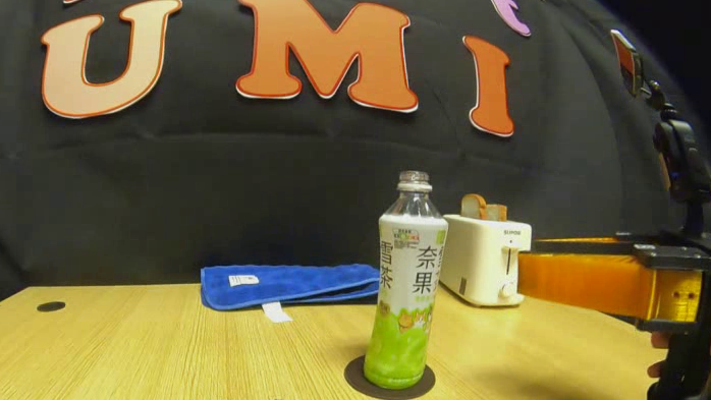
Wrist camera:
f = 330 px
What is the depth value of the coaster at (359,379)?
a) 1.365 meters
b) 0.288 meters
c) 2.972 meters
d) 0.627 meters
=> b)
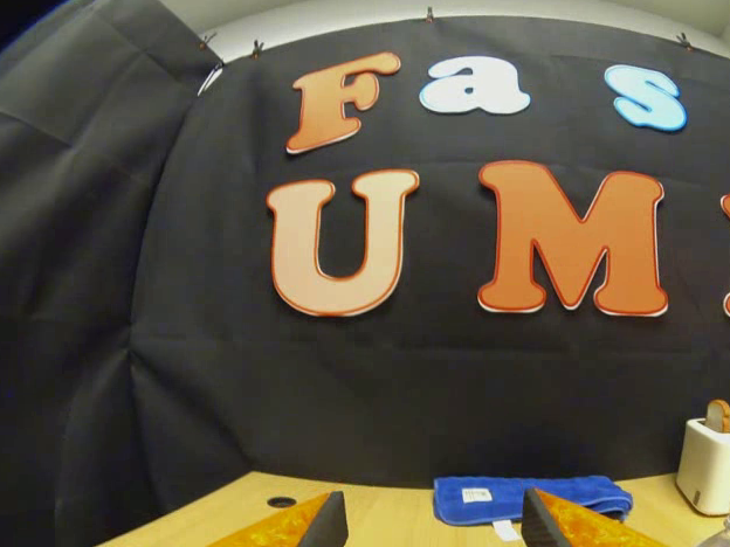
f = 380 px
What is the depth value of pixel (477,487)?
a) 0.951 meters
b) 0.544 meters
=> b)
